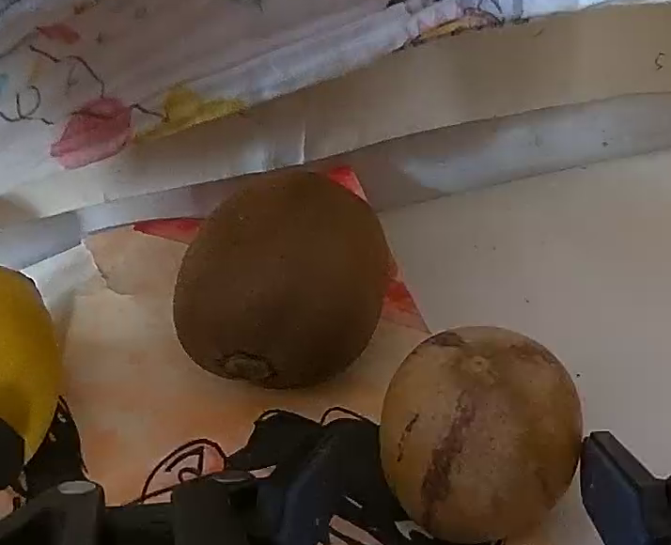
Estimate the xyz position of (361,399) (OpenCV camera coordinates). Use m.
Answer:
(0.007, 0.035, 0.194)

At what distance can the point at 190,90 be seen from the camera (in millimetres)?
173

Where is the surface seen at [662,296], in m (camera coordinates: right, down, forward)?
(0.104, 0.008, 0.209)

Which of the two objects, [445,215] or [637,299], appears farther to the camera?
[445,215]

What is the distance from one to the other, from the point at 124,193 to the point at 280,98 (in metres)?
0.05

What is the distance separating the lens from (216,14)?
0.530 ft

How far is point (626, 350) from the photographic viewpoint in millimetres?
196

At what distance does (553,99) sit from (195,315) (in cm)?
14.4

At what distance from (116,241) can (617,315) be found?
0.539 ft

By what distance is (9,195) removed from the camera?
18.4 cm

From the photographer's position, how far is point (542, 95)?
0.762 feet

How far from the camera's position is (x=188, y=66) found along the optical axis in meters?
0.17

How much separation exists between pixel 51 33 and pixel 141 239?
9.9 cm

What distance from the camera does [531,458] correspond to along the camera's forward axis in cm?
14.2

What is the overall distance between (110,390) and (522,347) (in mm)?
121

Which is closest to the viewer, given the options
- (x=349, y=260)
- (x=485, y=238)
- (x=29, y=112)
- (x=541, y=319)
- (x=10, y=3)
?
(x=10, y=3)

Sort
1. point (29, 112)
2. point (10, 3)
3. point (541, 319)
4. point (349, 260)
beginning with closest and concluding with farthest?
point (10, 3), point (29, 112), point (349, 260), point (541, 319)

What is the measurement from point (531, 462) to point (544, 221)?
0.382ft

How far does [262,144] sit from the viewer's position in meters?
0.21

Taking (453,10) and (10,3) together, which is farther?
(453,10)

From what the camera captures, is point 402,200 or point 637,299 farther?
point 402,200

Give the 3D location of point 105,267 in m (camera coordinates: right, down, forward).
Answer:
(-0.076, -0.002, 0.224)

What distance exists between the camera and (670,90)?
24.7cm
